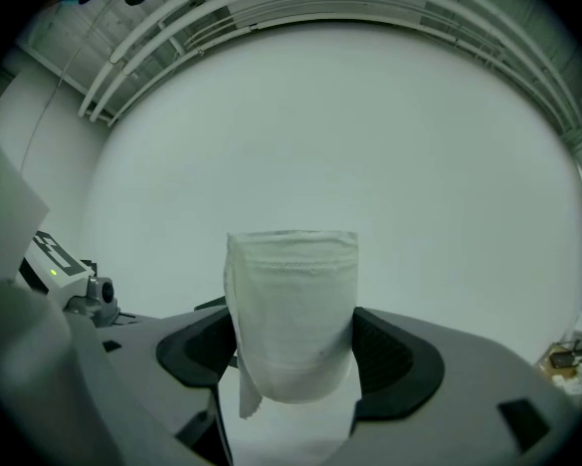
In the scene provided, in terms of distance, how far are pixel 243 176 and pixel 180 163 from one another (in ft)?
0.830

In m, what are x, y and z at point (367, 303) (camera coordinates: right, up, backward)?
(0.131, -0.120, -0.226)

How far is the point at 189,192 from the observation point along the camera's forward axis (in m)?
0.345

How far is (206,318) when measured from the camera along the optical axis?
2.39 inches

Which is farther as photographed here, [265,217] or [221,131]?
[221,131]

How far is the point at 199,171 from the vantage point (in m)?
0.350

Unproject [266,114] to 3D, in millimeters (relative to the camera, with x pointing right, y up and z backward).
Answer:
(-68, 319, -339)

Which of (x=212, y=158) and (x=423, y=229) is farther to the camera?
(x=212, y=158)

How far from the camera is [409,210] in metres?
0.234

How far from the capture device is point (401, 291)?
217mm

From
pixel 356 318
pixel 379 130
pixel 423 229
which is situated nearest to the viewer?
pixel 356 318

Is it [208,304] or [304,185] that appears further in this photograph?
[304,185]

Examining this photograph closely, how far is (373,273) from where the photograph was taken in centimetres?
23.3

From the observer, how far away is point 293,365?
0.070m

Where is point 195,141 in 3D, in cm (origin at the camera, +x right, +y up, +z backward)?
(-29.6, 28.2, -38.0)

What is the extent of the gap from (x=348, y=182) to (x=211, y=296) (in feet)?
1.197

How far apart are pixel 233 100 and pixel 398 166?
0.526 meters

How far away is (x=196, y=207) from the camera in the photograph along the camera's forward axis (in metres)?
0.331

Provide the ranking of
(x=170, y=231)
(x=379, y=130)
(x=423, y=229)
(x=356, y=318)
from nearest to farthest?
(x=356, y=318)
(x=423, y=229)
(x=379, y=130)
(x=170, y=231)

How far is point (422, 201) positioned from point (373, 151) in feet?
0.460

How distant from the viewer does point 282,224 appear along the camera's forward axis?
280mm

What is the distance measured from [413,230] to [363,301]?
157mm
